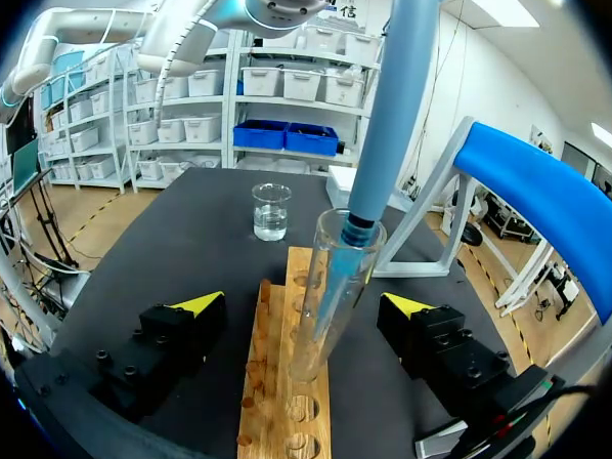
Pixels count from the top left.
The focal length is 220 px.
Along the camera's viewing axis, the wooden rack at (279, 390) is 115 mm out.
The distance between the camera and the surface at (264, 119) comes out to 2003 mm.
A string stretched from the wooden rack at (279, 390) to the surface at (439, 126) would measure 2771 mm.
